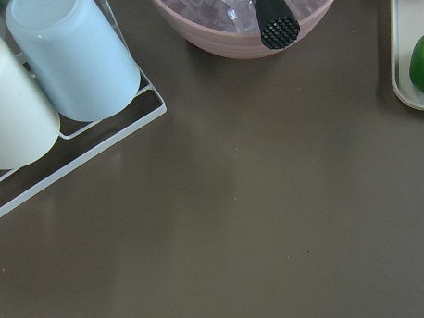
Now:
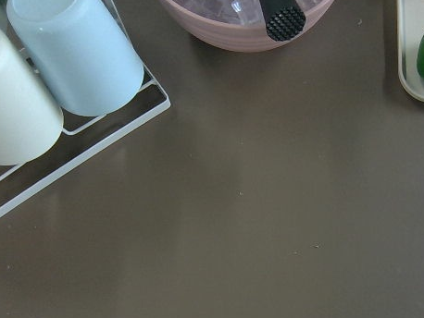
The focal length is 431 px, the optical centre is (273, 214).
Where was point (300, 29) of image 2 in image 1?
[294, 37]
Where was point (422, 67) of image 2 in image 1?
[415, 76]
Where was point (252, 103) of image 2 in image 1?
[247, 108]
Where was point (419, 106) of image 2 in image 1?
[412, 113]
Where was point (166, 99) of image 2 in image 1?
[162, 104]
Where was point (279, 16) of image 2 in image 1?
[273, 25]
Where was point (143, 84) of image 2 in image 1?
[140, 89]
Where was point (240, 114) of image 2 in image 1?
[235, 119]
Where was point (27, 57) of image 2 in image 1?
[24, 62]
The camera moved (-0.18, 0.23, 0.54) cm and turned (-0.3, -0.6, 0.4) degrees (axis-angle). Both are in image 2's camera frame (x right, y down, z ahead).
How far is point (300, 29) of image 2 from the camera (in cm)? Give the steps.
In image 1: (294, 37)
Lens distortion: small
Corrected for the turn = (294, 37) rotated by (0.3, 0.6, -0.4) degrees = (297, 34)
Shift in y = 34 − 29 = 5 px, too small to triangulate
Depth by eye ≈ 33.9 cm
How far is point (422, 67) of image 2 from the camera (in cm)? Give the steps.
In image 1: (415, 76)
Lens distortion: small
Corrected for the turn = (415, 76) rotated by (0.3, 0.6, -0.4) degrees = (419, 72)
Shift in y = 72 − 67 = 5 px, too small to triangulate
Depth by eye ≈ 43.3 cm
